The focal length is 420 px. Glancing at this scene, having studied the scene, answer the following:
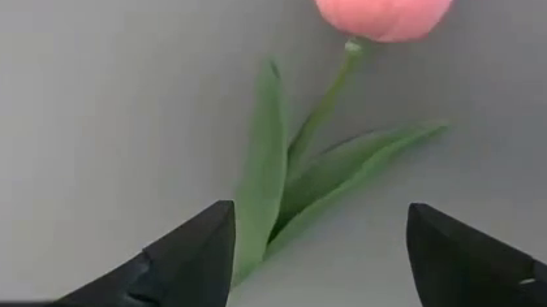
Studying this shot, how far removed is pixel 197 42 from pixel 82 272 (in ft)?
0.359

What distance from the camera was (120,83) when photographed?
135 mm

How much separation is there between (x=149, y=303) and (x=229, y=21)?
85mm

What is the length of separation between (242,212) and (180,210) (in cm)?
2.5

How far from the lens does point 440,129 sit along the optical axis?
0.121 metres

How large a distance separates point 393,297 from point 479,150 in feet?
0.201

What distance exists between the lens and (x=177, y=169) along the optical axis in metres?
0.144

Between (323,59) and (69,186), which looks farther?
(69,186)

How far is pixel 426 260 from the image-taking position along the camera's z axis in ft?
0.304

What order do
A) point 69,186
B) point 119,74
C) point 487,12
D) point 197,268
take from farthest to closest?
point 69,186, point 119,74, point 487,12, point 197,268

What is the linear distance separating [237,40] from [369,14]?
0.044 m

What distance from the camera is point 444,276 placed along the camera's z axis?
3.34 inches

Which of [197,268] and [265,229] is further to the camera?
[265,229]

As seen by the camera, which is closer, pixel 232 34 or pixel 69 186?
pixel 232 34

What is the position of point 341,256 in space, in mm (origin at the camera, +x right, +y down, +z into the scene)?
(24, 36, 146)

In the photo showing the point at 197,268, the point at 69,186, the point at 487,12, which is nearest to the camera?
the point at 197,268

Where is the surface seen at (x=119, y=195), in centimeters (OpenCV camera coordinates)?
(-5.6, 1.5, 15.4)

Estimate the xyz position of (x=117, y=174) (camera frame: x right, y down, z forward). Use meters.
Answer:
(-0.055, 0.008, 0.150)

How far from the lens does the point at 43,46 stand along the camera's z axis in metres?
0.134

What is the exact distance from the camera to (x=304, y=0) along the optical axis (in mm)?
113

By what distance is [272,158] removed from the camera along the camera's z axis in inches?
5.13

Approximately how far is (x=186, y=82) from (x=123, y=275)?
7.6 centimetres

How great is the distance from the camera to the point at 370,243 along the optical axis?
14.1 centimetres
